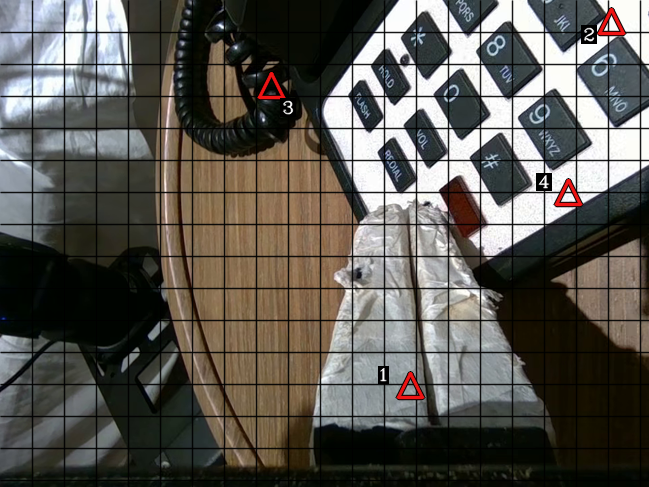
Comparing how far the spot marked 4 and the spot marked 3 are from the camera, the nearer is the spot marked 4.
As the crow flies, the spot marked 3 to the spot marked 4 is one hundred twenty-one millimetres.
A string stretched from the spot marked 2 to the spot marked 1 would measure eighty-four millimetres.
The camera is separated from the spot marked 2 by eighty-four millimetres.
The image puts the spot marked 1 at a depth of seventy-three millimetres.
